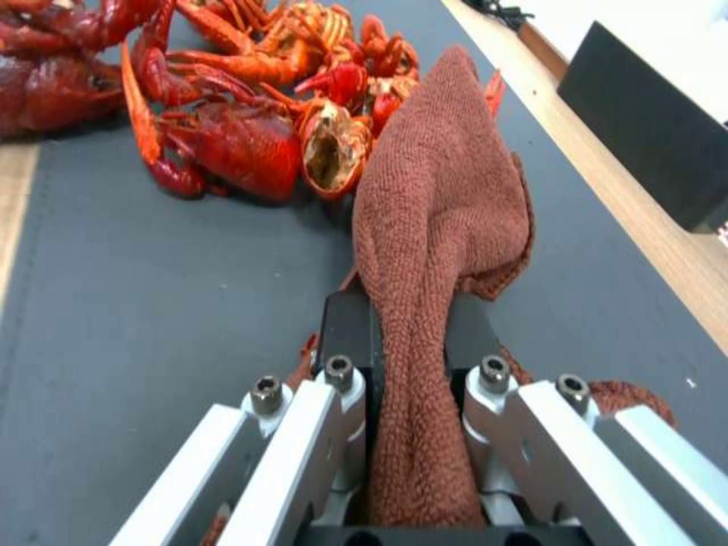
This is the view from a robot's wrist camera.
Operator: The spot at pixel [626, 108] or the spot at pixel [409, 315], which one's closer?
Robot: The spot at pixel [409, 315].
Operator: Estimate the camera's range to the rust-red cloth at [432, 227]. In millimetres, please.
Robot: 127 millimetres.
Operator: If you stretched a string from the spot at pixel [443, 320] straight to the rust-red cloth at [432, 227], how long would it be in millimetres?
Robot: 30 millimetres.
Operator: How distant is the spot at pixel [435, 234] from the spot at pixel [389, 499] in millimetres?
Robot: 64 millimetres.
